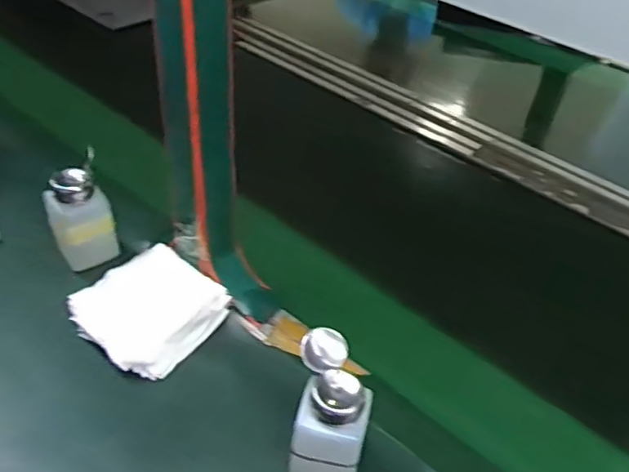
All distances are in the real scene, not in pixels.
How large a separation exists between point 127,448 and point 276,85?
1.709 ft

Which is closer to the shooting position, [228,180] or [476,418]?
[228,180]

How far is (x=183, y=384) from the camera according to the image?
52.4 cm

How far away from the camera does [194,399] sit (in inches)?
20.07

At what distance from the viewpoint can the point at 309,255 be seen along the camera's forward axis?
686 mm

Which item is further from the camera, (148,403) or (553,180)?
(553,180)

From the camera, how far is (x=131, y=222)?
24.20 inches

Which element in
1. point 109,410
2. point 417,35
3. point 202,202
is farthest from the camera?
point 417,35

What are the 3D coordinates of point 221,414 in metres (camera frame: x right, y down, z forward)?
(-0.078, 0.150, 0.503)

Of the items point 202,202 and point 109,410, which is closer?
point 109,410

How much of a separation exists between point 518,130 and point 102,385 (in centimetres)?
119.0

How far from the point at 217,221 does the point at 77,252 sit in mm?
152

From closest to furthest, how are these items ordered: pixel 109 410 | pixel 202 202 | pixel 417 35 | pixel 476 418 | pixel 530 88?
pixel 109 410
pixel 202 202
pixel 476 418
pixel 530 88
pixel 417 35

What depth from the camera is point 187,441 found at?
49.4 centimetres

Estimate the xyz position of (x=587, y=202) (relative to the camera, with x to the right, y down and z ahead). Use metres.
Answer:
(0.362, -0.045, 0.794)

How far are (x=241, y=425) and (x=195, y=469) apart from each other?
0.050m

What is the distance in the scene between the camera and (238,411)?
503 millimetres

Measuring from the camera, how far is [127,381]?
0.523m

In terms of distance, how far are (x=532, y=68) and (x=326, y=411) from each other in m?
1.143

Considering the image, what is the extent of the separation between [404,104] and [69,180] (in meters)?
0.587

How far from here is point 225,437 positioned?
0.495 meters

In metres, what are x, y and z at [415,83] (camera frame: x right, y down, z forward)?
(0.352, -0.531, 2.087)

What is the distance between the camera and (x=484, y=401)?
77.0cm
